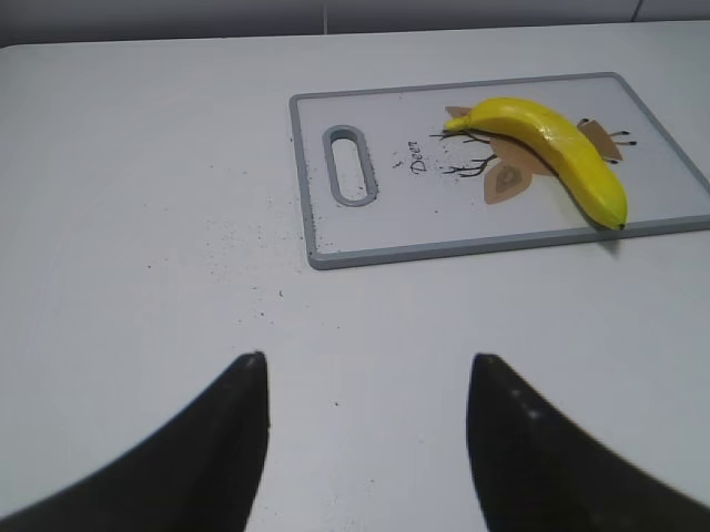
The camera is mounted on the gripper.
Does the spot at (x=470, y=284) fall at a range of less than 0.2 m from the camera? Nope
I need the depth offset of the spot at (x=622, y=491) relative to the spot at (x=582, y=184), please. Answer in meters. Approx. -0.384 m
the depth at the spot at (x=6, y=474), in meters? Approx. 0.326 m
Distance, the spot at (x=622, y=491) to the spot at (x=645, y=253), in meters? Approx. 0.431 m
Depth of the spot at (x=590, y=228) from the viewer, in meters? Approx. 0.457 m
